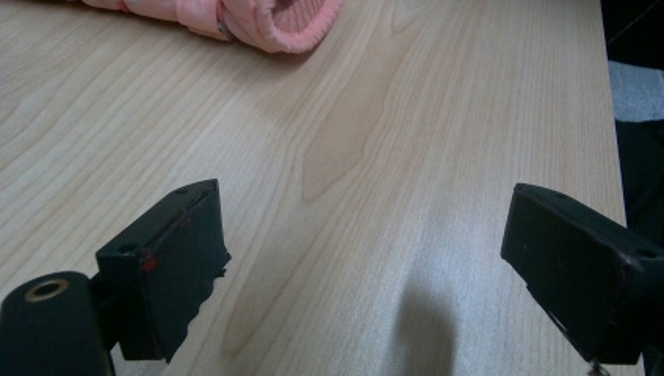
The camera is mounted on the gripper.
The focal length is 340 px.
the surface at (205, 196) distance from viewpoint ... 8.5 cm
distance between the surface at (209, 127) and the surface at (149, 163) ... 2.8 cm
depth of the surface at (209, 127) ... 14.8 cm
